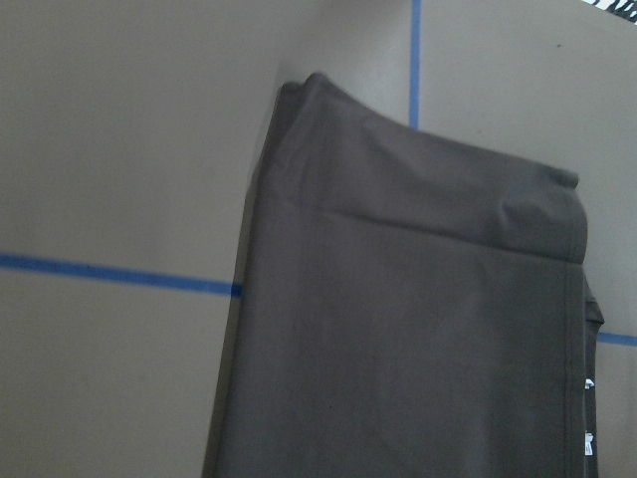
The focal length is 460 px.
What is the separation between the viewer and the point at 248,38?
382 mm

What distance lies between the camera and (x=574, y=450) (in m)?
0.42

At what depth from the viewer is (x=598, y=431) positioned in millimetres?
432

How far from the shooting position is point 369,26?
0.43 metres

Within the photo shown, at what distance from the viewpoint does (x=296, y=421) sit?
0.34 meters

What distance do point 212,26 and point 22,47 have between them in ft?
0.45

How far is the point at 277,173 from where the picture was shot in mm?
365

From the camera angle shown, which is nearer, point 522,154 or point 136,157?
point 136,157

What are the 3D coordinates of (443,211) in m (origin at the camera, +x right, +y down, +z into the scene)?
(0.112, -0.027, 0.416)

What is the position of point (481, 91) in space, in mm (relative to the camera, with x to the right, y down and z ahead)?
(162, -150, 462)

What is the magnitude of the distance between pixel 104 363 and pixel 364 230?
8.48 inches

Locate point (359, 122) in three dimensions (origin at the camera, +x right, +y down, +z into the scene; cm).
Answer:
(3.5, -10.3, 40.2)

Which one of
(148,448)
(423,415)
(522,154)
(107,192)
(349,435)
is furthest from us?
(522,154)

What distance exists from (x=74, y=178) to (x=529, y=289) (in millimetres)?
389

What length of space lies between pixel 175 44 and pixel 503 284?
13.56 inches

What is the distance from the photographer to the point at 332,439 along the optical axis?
1.123 ft

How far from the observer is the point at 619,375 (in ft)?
1.49

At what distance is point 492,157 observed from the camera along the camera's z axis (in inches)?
17.61

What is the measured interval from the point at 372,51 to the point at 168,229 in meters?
0.25

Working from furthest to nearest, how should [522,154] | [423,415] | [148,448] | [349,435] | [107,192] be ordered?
[522,154]
[423,415]
[349,435]
[107,192]
[148,448]

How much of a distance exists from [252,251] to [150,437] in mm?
142

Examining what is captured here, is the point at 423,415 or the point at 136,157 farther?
the point at 423,415

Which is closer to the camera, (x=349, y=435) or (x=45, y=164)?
(x=45, y=164)
